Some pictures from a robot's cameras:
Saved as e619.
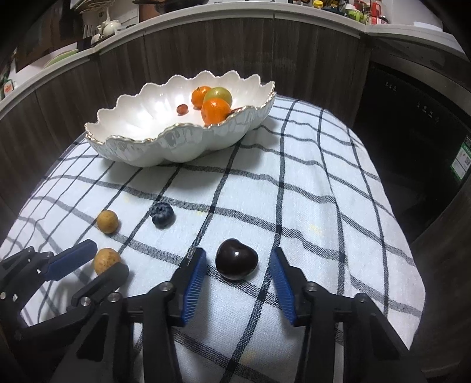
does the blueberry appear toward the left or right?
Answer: left
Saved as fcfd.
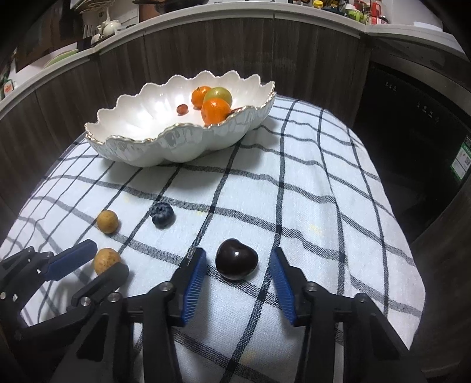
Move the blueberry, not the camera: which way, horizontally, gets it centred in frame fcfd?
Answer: right
